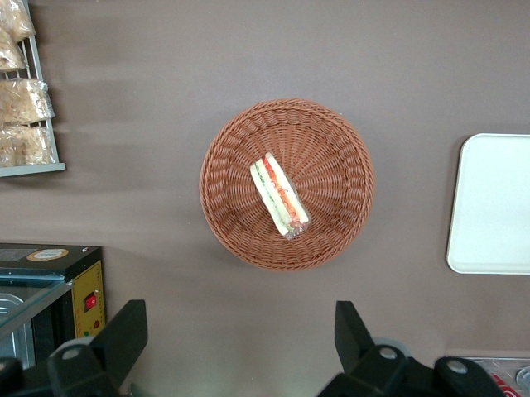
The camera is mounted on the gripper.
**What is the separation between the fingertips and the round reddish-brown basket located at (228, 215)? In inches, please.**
16.7 in

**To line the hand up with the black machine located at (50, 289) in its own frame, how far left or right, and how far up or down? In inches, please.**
left 12.1 in and down 5.0 in

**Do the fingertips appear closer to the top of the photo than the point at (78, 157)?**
no

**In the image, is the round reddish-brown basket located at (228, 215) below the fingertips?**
no

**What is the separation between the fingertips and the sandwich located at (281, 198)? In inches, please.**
13.6 in

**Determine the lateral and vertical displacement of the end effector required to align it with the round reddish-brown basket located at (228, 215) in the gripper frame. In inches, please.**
left 2.2 in and down 1.6 in

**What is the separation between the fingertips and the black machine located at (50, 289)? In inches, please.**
17.4 in

